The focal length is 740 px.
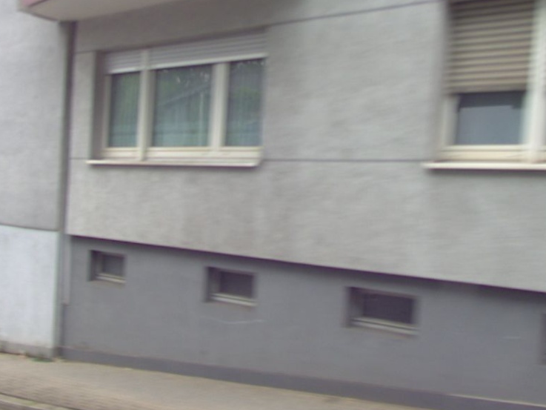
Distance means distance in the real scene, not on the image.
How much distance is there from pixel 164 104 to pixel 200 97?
628mm

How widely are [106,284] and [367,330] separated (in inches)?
157

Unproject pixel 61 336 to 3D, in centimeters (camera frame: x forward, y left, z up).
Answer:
(1001, 292, -175)

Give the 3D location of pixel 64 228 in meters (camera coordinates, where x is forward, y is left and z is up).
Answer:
(9.98, 2.86, -0.32)

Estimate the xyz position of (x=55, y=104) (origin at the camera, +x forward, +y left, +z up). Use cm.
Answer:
(1008, 298, 132)

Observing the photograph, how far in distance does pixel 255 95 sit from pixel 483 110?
8.65ft

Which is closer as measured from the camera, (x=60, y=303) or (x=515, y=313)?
(x=515, y=313)

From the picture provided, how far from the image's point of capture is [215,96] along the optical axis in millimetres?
8651

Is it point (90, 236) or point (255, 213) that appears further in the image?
point (90, 236)

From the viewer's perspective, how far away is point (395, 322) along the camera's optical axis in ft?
22.8

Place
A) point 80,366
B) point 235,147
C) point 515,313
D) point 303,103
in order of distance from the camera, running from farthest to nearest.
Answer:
point 80,366, point 235,147, point 303,103, point 515,313

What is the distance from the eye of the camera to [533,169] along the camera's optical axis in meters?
5.97

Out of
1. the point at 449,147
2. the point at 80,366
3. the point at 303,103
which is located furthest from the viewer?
the point at 80,366

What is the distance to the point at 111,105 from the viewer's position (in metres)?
9.78

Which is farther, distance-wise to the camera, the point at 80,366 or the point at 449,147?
the point at 80,366

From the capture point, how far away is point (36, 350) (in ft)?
33.4

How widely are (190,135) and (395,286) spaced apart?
335 centimetres

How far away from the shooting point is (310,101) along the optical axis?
291 inches

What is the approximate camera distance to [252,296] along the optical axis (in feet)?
26.5

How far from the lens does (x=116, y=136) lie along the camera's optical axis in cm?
984

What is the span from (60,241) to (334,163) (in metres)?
4.55

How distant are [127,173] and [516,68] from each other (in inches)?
192

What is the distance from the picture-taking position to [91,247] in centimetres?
968
